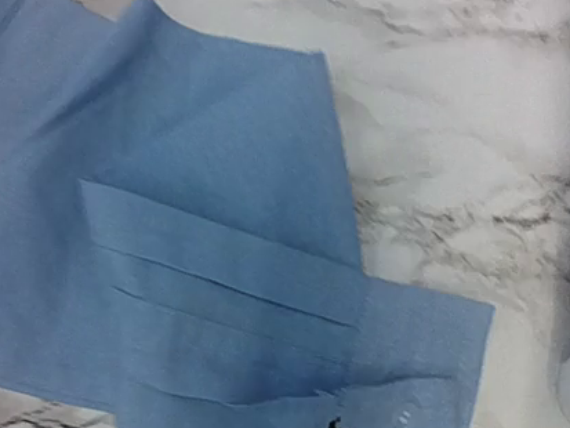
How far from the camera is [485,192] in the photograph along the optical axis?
0.197 metres

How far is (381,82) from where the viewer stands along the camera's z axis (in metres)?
0.209

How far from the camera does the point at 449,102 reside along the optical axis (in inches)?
8.16

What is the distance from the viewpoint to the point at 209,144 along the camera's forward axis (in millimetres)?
187

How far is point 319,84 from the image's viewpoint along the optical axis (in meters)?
0.188

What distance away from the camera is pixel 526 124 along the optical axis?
0.205 m

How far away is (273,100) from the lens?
0.187 meters

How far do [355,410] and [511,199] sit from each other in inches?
4.43

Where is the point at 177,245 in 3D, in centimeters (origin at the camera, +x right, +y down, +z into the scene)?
(-3.9, 1.1, 17.1)

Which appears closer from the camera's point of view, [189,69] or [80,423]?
[80,423]

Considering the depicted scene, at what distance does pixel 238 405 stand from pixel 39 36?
0.675 feet

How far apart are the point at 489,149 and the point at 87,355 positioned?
19.6cm

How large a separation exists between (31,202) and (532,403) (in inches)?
9.05

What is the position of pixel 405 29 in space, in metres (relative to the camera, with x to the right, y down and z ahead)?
(0.060, -0.090, 0.217)

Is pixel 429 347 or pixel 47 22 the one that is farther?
pixel 47 22

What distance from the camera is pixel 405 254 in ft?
0.623

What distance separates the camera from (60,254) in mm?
184

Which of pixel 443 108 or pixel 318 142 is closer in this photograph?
pixel 318 142

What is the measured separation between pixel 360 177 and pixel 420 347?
7.3 cm

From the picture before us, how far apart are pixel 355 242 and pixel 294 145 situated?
4.4cm

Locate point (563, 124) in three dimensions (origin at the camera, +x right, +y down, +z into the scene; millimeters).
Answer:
(139, -44, 206)
